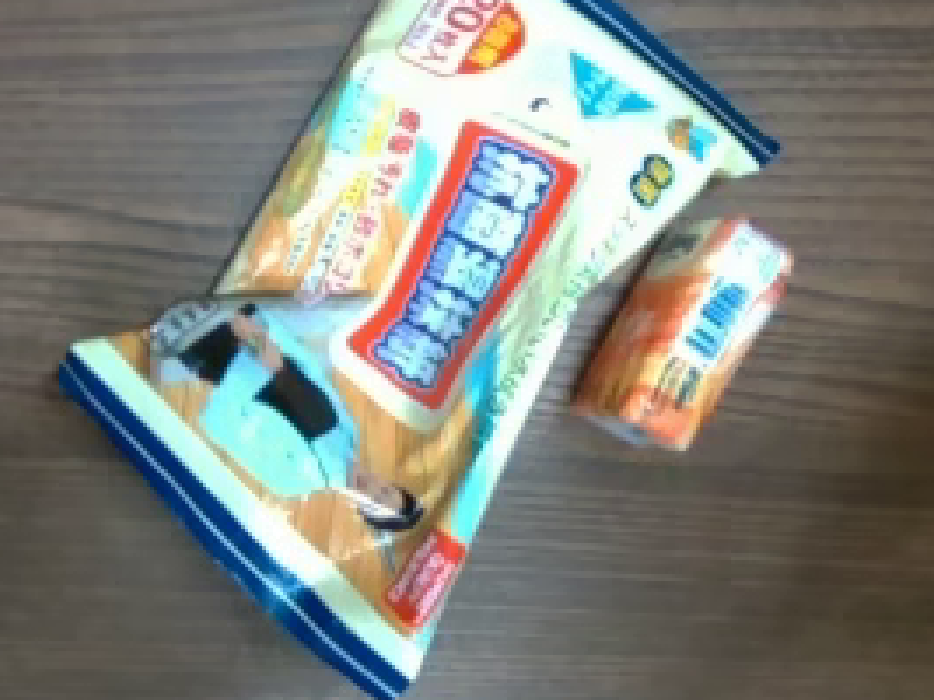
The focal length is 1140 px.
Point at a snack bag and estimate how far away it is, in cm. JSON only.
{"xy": [309, 404], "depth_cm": 33.3}
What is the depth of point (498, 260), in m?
0.35
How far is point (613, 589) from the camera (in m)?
0.41
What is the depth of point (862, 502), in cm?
42.8
